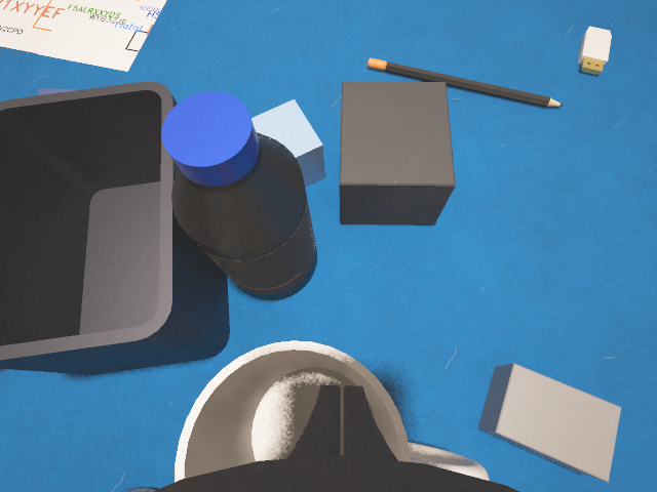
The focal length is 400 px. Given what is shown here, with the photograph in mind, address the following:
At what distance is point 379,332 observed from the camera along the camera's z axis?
24.0 centimetres

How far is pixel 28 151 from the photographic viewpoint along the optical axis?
0.220 m

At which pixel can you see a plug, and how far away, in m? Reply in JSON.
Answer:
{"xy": [594, 50], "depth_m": 0.298}

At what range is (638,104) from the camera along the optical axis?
29.0 centimetres

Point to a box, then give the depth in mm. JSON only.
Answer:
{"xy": [394, 153], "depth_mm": 219}

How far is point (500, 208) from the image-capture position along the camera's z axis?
0.870 ft

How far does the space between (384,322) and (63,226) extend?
20.3 cm

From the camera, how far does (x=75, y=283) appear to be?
0.806 ft

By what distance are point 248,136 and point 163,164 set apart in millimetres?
73

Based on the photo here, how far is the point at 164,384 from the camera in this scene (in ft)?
0.766

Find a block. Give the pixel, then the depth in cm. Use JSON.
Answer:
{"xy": [551, 419], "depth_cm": 19.5}

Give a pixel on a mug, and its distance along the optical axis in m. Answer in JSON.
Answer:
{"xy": [282, 409], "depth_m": 0.223}

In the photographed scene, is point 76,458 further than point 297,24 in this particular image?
No

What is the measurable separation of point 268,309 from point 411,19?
0.853 feet

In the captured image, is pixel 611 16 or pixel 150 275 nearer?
pixel 150 275

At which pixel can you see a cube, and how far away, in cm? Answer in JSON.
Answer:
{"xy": [295, 137], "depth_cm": 24.3}

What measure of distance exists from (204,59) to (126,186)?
4.81 inches

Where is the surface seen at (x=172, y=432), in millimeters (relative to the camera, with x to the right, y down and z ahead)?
(-88, 105, 225)

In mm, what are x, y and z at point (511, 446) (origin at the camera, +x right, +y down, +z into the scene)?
(99, 109, 216)

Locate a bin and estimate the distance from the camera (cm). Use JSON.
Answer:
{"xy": [99, 239], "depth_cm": 26.4}

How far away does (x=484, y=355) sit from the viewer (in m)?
0.233

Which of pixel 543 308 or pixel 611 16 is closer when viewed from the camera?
pixel 543 308

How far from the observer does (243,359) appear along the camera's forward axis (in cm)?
13.7
